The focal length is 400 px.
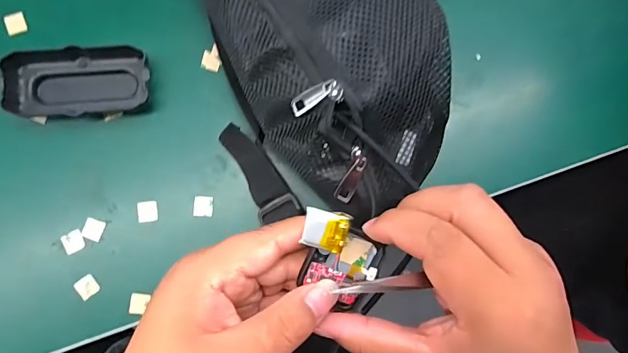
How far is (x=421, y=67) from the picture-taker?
0.277 meters

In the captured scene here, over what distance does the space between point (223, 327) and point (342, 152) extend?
14.2 centimetres

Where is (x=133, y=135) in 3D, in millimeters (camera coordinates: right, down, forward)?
(-153, -35, 339)

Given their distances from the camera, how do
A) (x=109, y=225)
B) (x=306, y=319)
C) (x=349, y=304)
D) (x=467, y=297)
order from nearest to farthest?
(x=467, y=297)
(x=306, y=319)
(x=349, y=304)
(x=109, y=225)

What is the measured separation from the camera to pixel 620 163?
22.24 inches

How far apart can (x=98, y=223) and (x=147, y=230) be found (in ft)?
0.130

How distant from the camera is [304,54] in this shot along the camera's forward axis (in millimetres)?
271

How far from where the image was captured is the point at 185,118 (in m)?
0.344

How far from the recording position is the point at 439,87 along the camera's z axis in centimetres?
29.3

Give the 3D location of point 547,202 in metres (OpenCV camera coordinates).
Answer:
(0.343, 0.038, 0.606)

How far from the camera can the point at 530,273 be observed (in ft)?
0.569

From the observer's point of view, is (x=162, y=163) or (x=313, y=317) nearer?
(x=313, y=317)

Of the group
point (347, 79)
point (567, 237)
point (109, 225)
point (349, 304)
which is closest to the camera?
point (349, 304)

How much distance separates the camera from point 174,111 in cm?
34.5

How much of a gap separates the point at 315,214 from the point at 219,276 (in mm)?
55

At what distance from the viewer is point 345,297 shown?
21.3cm

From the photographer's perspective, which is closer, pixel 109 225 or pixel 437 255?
pixel 437 255

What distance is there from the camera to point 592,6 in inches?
15.33

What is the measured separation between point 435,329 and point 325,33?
7.52 inches

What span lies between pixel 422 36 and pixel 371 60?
43mm

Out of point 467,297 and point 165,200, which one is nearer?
point 467,297

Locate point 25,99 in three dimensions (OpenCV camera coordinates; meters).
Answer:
(-0.233, -0.062, 0.322)

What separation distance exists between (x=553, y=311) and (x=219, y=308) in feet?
0.481
